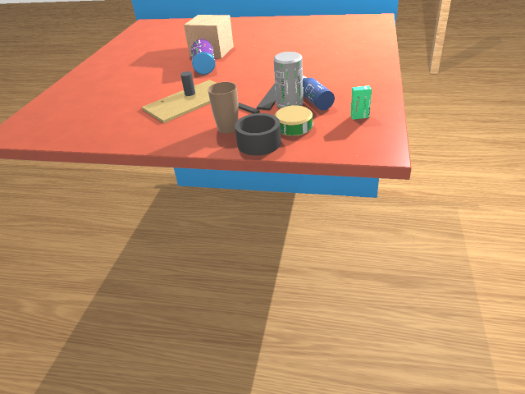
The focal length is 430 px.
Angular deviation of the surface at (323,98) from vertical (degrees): 1
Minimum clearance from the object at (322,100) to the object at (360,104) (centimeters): 6
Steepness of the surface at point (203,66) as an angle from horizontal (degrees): 90
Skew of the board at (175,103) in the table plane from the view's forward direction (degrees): 53
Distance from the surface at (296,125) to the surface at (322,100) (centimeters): 13
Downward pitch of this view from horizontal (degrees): 38
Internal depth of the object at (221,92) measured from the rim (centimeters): 9
